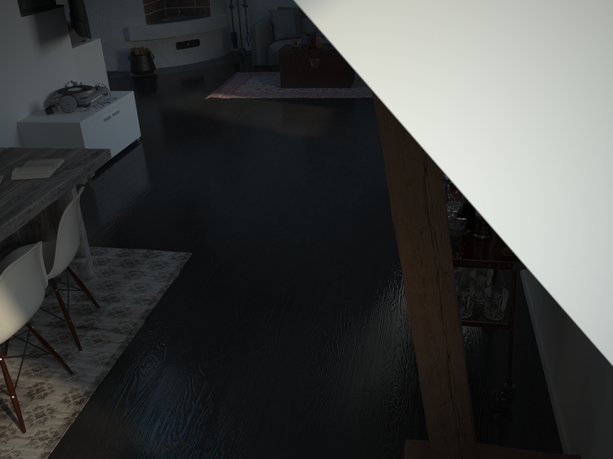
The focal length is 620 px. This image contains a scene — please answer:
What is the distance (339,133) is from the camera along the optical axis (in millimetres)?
6189

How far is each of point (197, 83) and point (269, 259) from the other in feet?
17.1

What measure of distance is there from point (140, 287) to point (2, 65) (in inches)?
106

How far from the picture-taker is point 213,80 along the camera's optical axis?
859 cm

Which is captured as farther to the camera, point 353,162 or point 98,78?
point 98,78

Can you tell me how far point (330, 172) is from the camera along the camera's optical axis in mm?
5236

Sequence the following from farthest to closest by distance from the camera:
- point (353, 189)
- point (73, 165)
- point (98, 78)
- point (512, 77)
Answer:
point (98, 78) → point (353, 189) → point (73, 165) → point (512, 77)

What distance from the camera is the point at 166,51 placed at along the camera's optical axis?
9.54m

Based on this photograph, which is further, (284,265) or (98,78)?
(98,78)

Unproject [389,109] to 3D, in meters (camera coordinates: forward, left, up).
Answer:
(0.81, -0.11, 0.16)

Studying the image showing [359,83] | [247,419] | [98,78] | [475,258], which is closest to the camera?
[475,258]

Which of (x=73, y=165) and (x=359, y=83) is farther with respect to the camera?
(x=359, y=83)

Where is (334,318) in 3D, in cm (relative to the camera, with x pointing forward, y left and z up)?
(333, -15, -48)

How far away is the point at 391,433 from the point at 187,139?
4382mm

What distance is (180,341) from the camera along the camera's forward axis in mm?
3197

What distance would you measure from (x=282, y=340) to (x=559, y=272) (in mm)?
2398

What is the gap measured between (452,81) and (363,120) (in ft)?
19.2

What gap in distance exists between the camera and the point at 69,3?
5824 millimetres

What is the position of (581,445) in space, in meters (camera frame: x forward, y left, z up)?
(2.24, -0.98, -0.77)

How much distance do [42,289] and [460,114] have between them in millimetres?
2370

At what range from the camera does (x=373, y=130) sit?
622cm

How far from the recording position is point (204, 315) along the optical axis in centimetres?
340

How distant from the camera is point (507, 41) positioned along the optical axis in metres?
0.75
